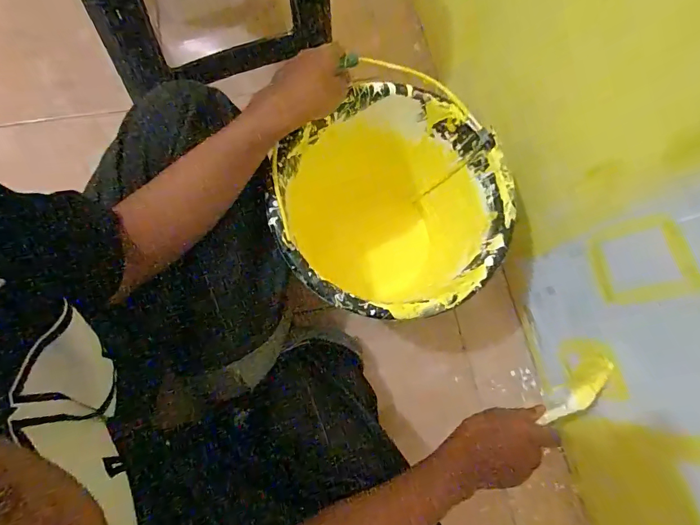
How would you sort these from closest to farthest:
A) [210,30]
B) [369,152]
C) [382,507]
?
1. [382,507]
2. [369,152]
3. [210,30]

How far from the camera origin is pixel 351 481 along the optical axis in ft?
1.336

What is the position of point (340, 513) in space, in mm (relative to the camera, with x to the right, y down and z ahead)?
(-10, 238, 374)

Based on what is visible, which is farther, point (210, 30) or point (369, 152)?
point (210, 30)

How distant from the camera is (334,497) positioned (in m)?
0.392

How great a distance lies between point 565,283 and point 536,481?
0.292 m

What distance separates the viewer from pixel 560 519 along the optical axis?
57.1 cm

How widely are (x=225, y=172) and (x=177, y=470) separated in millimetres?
290

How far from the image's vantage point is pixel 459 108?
1.581ft

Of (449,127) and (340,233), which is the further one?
(340,233)

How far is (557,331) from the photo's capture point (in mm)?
538

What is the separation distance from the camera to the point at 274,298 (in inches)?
18.06

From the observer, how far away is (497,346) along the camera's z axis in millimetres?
623

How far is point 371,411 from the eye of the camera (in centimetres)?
47.5

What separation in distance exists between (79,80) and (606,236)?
2.640ft

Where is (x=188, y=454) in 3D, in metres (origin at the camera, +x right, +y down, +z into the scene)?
(-0.153, 0.181, 0.365)

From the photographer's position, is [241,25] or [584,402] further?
[241,25]

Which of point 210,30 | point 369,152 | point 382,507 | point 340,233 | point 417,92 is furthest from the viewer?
point 210,30

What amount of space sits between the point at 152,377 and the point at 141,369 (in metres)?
0.014

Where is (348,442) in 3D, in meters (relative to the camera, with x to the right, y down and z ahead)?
(-0.003, 0.201, 0.441)

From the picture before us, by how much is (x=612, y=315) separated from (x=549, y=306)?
0.080m

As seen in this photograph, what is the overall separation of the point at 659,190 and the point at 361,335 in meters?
0.445

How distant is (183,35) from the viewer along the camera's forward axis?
75.1cm
